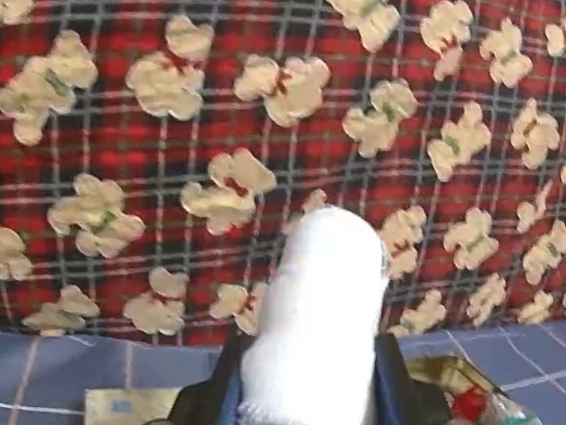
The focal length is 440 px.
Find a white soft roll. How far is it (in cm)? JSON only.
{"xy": [308, 405], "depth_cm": 9.1}
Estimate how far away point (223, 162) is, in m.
0.343
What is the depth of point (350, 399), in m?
0.096
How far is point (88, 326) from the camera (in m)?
0.362
